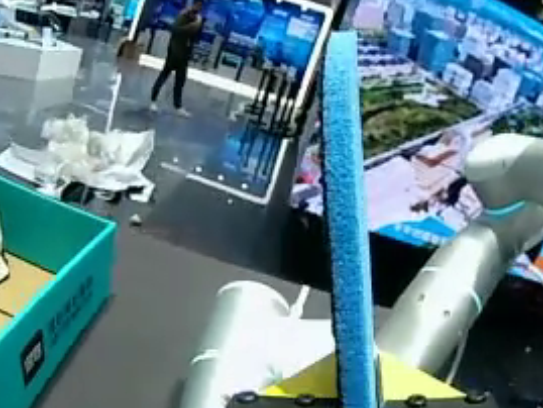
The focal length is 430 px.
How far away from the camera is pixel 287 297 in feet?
2.912

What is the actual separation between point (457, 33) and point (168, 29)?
536.3cm

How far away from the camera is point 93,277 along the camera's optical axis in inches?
23.53

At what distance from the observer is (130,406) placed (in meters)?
0.500

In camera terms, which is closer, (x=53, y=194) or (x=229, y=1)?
(x=53, y=194)

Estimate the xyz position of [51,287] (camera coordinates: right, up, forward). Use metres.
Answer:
(-0.267, -0.096, 0.455)

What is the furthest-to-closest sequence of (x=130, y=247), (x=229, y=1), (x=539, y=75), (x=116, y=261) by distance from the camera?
1. (x=229, y=1)
2. (x=539, y=75)
3. (x=130, y=247)
4. (x=116, y=261)

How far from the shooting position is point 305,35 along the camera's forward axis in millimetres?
6023

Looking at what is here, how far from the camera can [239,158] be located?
457.5cm

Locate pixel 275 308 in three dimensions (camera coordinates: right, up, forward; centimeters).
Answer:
(0.2, -11.5, 46.9)

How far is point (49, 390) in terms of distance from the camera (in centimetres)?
47.0

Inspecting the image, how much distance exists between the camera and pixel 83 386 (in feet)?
1.651

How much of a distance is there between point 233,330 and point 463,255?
0.986ft

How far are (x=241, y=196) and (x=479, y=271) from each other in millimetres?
3361

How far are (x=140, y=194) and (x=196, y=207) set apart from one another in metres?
0.453

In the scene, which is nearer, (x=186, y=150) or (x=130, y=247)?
(x=130, y=247)

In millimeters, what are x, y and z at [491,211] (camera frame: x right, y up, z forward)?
(305, -11, 541)

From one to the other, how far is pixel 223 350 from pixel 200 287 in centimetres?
41.9

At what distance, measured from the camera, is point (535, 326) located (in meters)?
2.592

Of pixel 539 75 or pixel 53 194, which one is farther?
pixel 53 194

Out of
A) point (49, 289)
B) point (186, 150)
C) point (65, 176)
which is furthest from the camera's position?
point (186, 150)

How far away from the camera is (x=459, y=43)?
1.923 m

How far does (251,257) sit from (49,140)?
2.028 m
